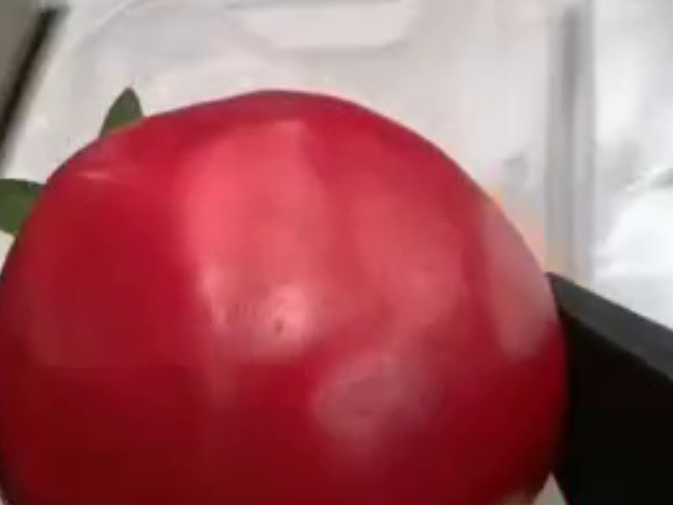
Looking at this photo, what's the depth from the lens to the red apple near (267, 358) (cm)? I'd estimate 7.2 cm.
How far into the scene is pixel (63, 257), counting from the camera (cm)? It's about 7.9 cm away.
